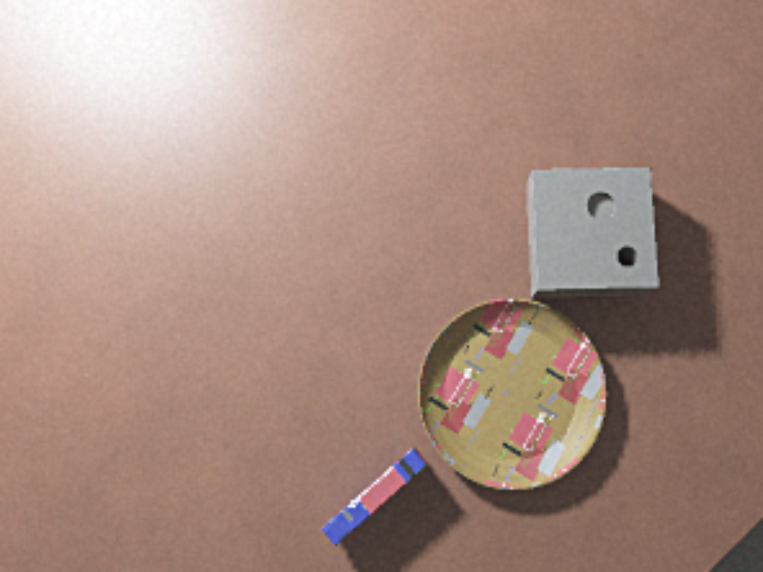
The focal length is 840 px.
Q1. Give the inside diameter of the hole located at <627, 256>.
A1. 0.016 meters

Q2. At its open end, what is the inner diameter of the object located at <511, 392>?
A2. 0.142 meters

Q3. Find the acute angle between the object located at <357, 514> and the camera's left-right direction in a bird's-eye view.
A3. 40°

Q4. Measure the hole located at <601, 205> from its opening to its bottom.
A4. 0.006 meters

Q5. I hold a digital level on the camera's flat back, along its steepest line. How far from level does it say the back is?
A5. 9°

